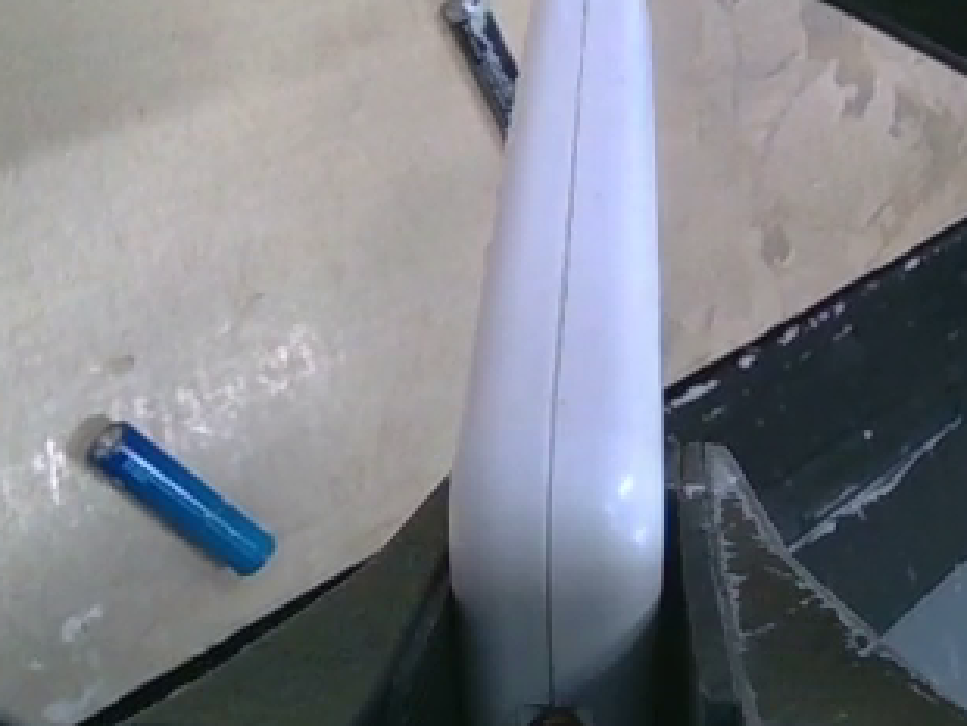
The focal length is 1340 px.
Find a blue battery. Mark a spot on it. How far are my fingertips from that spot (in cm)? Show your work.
Where the fingertips would meet: at (600, 462), depth ≈ 14.8 cm
Blue battery: at (123, 456), depth ≈ 25.4 cm
Forward = object depth − fingertip depth = 25.4 − 14.8 = 10.6 cm
Right of the fingertips ≈ -9.6 cm
Down from the fingertips ≈ 1.6 cm
Straight-line distance = √(forward² + right² + down²) = √(10.6² + (-9.6)² + 1.6²) = 14.4 cm
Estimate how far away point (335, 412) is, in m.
0.297
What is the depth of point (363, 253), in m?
0.301
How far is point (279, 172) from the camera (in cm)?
28.4
